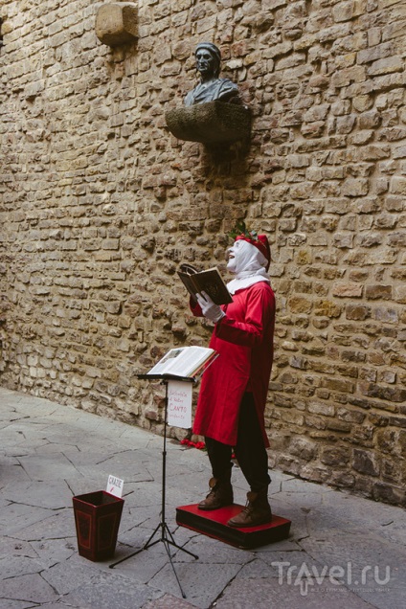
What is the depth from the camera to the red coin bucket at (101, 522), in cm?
344.9
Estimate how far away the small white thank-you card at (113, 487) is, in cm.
352.5
